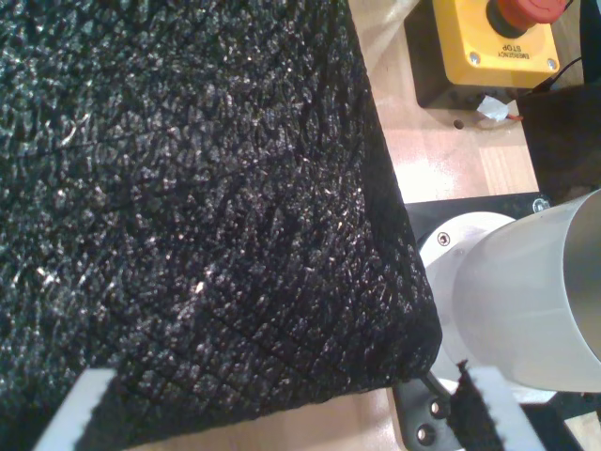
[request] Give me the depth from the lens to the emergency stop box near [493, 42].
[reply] 34.4 centimeters
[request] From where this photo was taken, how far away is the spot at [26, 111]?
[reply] 21.2 centimeters
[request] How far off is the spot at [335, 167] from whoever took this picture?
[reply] 24.7 centimeters
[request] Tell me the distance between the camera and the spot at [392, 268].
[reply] 24.2 centimeters
